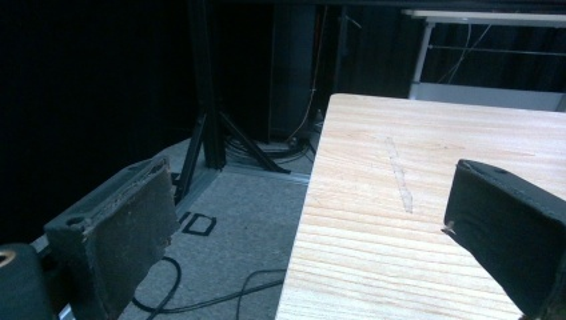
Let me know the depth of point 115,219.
Roughly 6 cm.
